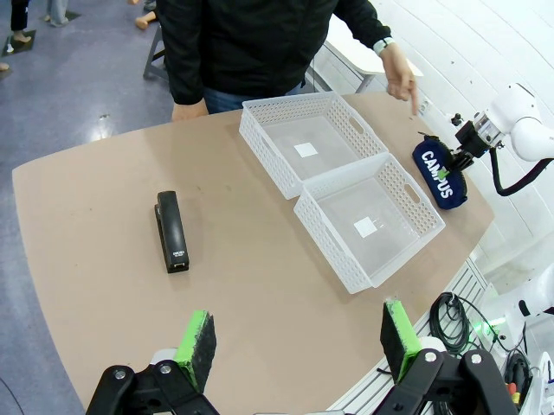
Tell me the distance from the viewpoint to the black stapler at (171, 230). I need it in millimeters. 421 millimeters
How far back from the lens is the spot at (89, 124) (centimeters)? 152.2 centimeters
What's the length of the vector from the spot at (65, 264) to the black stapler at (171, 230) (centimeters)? 17.3 centimeters
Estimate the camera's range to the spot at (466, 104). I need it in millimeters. 1750 millimeters
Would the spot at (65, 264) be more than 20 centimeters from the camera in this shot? Yep
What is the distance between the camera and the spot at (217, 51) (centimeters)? 59.1 centimeters
